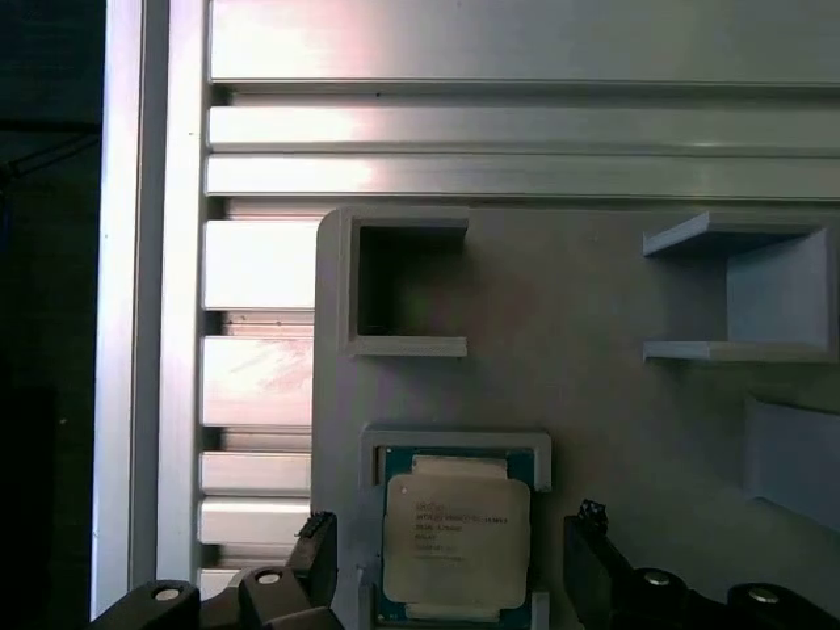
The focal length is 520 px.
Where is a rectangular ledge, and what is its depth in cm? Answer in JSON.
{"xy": [689, 351], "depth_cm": 13.8}
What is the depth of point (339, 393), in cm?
17.1
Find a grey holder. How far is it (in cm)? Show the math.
Pixel: (780, 259)
Opposite edges: (740, 214), (740, 360)
Apparent size = 360 - 214 = 146 px
Physical size ≈ 3.7 cm
Distance from the camera = focal length · physical size / apparent size = 520 · 3.7 / 146 = 13.2 cm
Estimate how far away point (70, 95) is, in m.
1.049
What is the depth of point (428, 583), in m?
0.153
